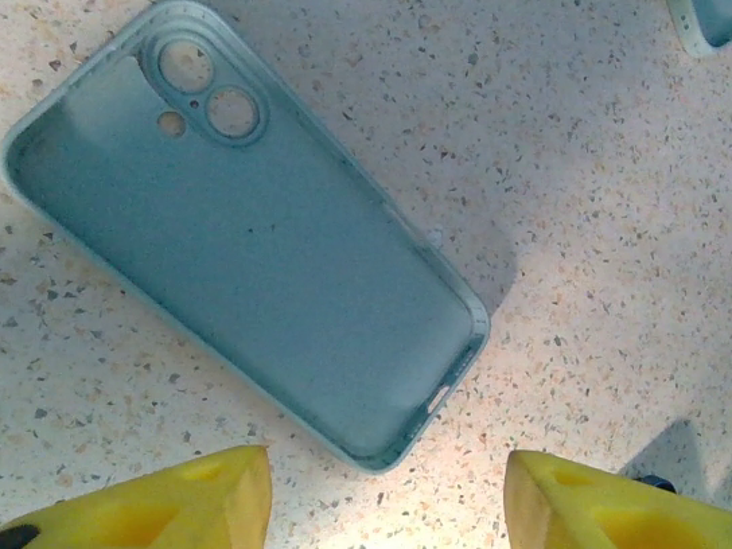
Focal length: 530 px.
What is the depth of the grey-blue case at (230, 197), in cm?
16.5
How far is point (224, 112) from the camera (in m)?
0.160
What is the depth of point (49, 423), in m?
0.142
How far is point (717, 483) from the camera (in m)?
0.270
